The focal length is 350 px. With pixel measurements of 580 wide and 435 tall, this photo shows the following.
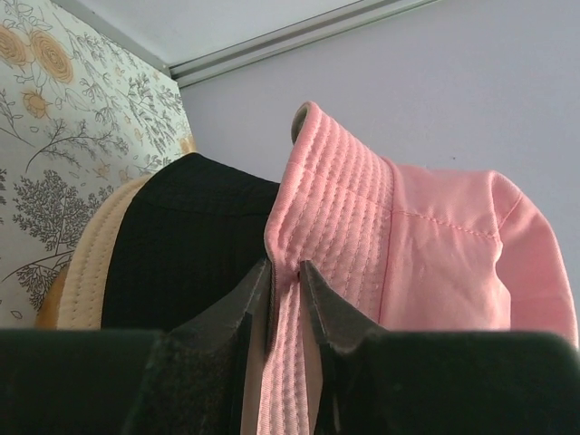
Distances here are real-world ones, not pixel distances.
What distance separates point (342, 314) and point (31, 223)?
0.212 meters

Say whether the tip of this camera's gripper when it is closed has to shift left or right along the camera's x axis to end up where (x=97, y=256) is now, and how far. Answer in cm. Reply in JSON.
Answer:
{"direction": "left", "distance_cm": 8.7}

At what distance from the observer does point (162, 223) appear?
17.1 cm

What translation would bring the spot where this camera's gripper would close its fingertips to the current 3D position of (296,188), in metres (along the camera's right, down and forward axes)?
(0.006, -0.034, 0.008)

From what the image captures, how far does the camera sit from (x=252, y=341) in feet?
0.268

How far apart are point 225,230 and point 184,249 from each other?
0.069ft

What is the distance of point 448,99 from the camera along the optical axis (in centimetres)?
54.5

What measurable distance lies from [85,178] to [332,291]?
0.243m

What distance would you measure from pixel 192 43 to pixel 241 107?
116mm

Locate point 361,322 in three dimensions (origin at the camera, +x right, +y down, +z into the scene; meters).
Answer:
(0.016, 0.023, 0.082)

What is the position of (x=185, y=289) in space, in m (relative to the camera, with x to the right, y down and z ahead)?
(-0.048, 0.030, 0.157)

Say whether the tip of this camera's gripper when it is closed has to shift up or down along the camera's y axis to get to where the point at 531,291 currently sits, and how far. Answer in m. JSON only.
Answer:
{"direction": "down", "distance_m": 0.024}

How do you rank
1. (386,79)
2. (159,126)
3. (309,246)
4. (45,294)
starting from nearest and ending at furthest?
(309,246), (45,294), (159,126), (386,79)

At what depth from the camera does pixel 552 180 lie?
0.539 metres

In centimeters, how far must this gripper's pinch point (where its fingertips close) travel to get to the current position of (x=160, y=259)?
5.8

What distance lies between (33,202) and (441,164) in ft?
1.739

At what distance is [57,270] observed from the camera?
221 millimetres

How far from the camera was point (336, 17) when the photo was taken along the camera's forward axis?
53.3 centimetres

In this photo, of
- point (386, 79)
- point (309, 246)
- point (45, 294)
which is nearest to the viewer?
point (309, 246)

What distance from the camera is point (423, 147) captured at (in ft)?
1.825

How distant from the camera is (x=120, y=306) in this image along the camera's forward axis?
0.493 ft

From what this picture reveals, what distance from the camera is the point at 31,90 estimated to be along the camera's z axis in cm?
23.9

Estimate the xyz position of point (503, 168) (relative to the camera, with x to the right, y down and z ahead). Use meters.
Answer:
(0.331, -0.086, 0.547)

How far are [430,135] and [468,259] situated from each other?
0.418 meters

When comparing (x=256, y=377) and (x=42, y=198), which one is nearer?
(x=256, y=377)

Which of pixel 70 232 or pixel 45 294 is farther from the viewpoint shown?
pixel 70 232
